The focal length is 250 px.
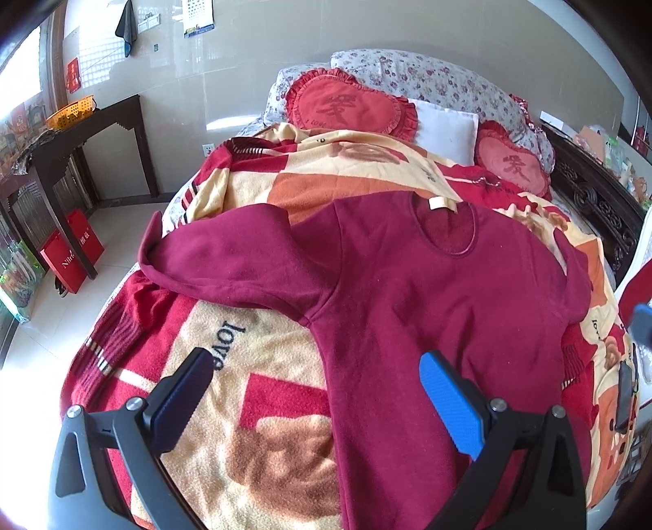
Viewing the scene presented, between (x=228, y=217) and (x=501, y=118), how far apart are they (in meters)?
1.127

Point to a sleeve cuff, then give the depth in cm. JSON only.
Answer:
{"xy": [153, 249], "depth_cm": 30.4}

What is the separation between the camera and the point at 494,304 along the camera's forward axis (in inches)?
10.32

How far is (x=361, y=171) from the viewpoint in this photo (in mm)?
384

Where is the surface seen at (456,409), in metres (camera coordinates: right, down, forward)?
(0.052, 0.048, 0.072)

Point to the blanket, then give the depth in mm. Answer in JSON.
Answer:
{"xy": [252, 428], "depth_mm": 183}

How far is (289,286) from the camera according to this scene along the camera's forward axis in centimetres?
24.7

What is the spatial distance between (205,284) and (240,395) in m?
0.117

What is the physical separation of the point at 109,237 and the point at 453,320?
6.006 ft

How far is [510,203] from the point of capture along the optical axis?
37.1 centimetres

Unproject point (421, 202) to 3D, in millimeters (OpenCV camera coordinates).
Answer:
(156, -111, 330)

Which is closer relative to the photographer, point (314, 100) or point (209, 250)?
point (209, 250)

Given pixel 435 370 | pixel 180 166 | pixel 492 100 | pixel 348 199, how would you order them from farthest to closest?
pixel 180 166 > pixel 492 100 > pixel 348 199 > pixel 435 370

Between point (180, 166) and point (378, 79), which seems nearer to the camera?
point (378, 79)

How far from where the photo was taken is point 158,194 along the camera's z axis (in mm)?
1474

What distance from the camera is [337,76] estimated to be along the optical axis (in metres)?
0.677

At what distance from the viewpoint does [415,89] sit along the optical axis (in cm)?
67.6

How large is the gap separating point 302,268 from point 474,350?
20.7cm

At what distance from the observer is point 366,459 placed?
16.0 centimetres
